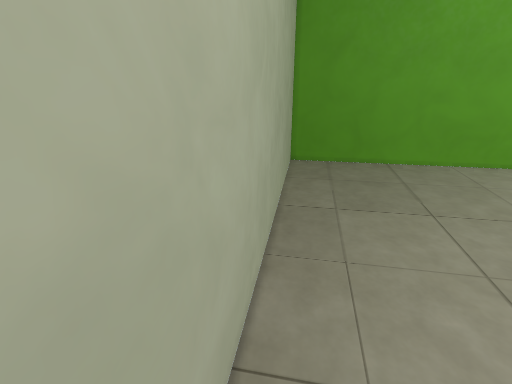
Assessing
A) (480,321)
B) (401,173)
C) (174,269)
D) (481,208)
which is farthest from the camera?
(401,173)

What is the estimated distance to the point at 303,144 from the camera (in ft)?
9.543

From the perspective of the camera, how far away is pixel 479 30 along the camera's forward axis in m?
2.270

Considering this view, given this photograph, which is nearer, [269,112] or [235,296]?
[235,296]

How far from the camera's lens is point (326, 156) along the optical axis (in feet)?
9.547

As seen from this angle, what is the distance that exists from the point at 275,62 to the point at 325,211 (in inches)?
38.43

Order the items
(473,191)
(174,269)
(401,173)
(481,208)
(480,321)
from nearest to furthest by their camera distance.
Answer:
1. (174,269)
2. (480,321)
3. (481,208)
4. (473,191)
5. (401,173)

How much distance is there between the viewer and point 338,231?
1563mm

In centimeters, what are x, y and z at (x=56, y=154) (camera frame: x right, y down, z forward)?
(-15.1, -2.8, 20.3)

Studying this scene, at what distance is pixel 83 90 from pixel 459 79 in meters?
3.102

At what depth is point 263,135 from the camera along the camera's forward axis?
1125 millimetres

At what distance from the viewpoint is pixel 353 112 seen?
8.841ft

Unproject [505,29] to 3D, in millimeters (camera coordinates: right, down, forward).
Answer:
(2073, -1350, 2236)

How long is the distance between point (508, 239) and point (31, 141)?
79.53 inches

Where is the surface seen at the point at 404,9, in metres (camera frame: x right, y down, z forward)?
(1.276, -1.569, 2.313)

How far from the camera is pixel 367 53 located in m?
2.485

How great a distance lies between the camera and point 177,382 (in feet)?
1.453

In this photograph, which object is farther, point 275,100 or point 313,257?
point 275,100

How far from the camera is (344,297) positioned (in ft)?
3.565

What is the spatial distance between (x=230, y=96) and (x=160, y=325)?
1.604 ft

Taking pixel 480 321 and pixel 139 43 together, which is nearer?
pixel 139 43

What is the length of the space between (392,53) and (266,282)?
2.407 m

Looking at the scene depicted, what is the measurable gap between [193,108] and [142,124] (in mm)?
146
